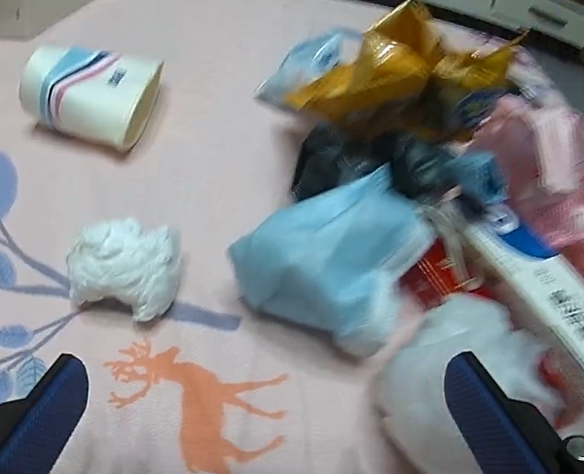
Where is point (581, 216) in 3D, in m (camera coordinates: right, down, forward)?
(0.151, -0.011, 0.189)

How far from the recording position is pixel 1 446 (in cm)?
6.3

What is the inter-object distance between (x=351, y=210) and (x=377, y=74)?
0.063 metres

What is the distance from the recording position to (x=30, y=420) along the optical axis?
0.074m

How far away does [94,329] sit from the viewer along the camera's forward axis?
0.176 meters

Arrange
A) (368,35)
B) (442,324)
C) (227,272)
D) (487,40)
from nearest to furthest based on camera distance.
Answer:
1. (442,324)
2. (368,35)
3. (227,272)
4. (487,40)

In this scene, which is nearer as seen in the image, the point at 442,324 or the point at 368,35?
the point at 442,324

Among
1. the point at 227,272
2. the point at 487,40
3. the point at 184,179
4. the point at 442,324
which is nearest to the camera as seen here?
the point at 442,324

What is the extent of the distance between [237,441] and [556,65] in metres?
2.290

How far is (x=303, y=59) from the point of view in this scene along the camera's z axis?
0.290 metres

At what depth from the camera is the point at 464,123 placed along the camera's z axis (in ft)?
0.712

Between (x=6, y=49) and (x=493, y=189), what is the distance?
0.432 m

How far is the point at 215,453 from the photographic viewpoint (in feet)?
0.496

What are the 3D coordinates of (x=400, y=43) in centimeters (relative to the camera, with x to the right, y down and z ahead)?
(5.1, -9.0, 18.3)

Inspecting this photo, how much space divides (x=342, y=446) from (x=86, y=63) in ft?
0.876

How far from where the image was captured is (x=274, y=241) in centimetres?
16.2

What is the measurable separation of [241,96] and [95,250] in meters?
0.187

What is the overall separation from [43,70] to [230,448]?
0.242 meters

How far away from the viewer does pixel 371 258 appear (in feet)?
0.557

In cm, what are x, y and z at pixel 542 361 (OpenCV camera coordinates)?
(9.1, 4.5, 13.3)

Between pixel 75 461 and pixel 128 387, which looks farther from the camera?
pixel 128 387

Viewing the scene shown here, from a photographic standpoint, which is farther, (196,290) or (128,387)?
(196,290)

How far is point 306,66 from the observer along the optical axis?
0.950 feet
